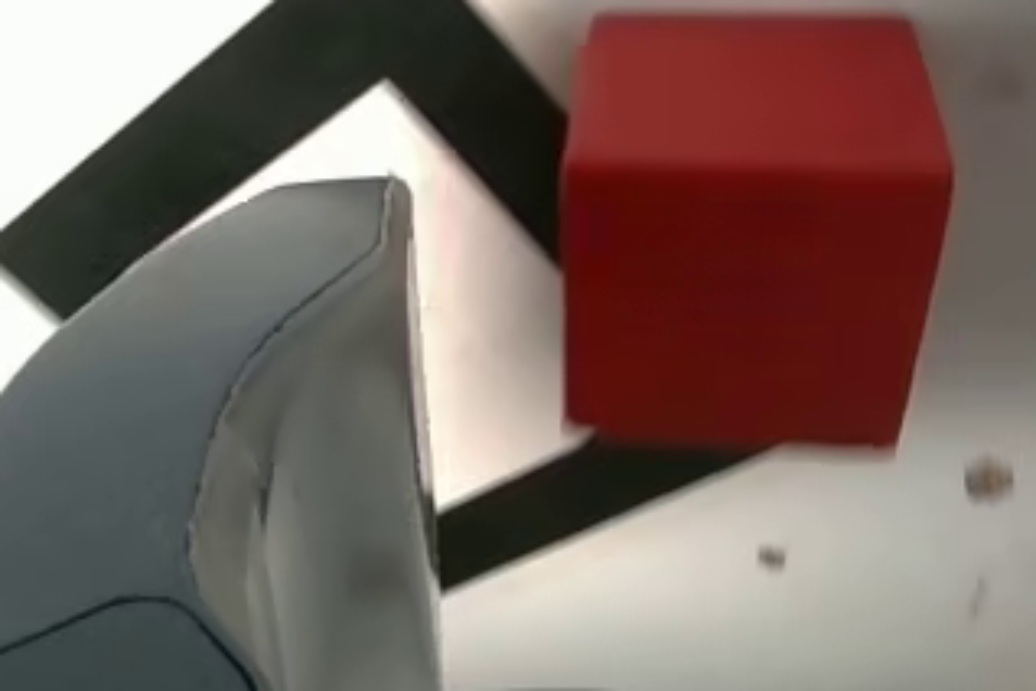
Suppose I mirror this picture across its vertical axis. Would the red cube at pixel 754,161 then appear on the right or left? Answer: Left
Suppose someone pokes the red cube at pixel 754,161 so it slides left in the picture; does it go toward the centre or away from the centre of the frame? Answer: Toward the centre
